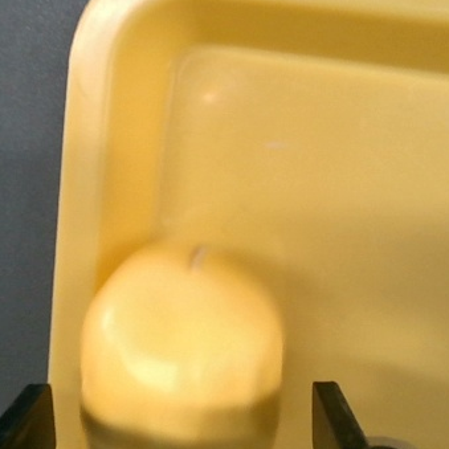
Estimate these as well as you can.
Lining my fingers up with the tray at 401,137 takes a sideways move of 7.1 cm right.
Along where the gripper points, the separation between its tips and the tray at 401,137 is 1.0 cm.
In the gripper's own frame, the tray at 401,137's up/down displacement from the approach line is 9.1 cm up.
